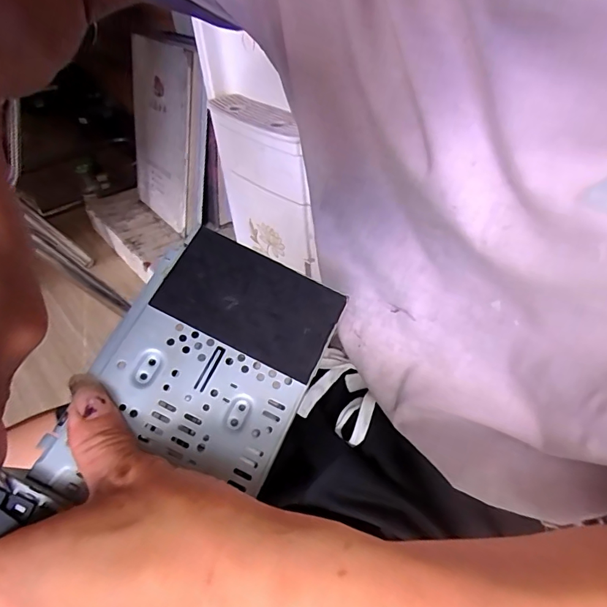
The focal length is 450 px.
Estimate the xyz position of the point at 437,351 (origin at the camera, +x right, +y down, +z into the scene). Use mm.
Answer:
(90, 33, 305)

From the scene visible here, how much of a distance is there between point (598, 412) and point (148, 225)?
1.101 m

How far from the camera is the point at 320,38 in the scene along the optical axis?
0.842 ft

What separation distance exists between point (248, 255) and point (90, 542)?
154mm

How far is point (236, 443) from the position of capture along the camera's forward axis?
219 millimetres

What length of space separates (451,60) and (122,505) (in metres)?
0.209

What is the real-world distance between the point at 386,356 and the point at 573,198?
7.07 inches

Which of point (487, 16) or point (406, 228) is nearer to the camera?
point (487, 16)

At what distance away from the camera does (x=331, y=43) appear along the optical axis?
256 mm

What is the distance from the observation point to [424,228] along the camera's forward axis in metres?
0.261

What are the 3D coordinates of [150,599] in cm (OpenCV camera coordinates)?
(-4.3, 8.3, 12.7)

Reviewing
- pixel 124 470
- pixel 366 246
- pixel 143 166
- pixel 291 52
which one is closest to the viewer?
pixel 124 470

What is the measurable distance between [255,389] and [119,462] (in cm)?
7.1

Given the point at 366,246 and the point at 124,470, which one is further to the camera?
the point at 366,246

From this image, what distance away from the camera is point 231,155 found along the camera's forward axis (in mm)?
710

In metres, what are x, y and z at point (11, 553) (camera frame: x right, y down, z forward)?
(-0.090, 0.077, 0.140)

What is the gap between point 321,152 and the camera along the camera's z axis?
0.952ft

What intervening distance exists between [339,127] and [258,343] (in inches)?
5.60

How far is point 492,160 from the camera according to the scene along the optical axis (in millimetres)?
196

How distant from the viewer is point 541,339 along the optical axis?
0.802ft

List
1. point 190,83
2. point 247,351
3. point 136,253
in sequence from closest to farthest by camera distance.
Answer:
1. point 247,351
2. point 190,83
3. point 136,253

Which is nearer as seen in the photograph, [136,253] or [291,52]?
[291,52]

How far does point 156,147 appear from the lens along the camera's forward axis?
3.584ft
